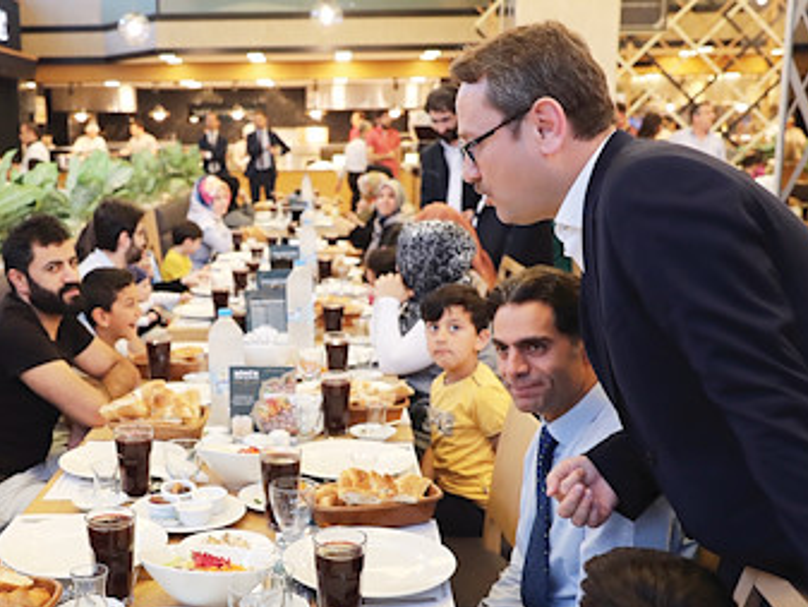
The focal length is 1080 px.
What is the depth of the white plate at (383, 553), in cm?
197.9
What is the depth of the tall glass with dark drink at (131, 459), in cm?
236.5
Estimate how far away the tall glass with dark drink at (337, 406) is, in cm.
293.6
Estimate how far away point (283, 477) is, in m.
2.230
